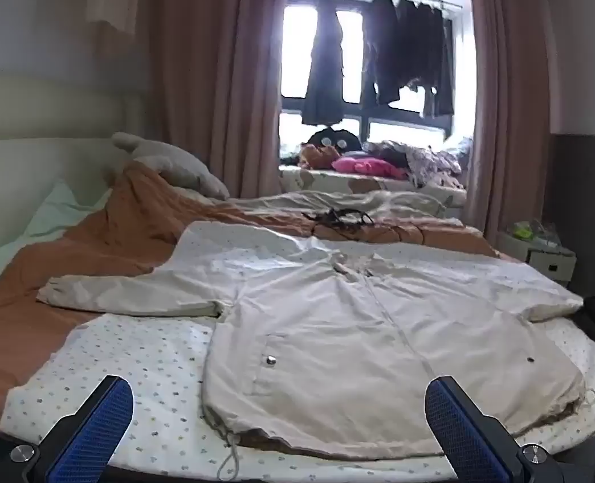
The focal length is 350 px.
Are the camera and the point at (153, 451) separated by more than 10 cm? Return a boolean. True
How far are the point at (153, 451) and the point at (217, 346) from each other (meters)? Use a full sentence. The distance from the point at (153, 451) to the point at (217, 346) is 0.208 m.
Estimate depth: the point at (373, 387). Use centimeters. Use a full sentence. In this image, the depth of the point at (373, 387) is roughly 43.3 cm.
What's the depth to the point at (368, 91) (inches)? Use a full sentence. From where the picture was taken, the point at (368, 91) is about 99.8 in away.
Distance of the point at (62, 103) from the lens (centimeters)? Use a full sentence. The estimated depth of the point at (62, 103) from the camera is 116.1 cm.
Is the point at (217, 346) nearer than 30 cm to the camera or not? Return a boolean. False
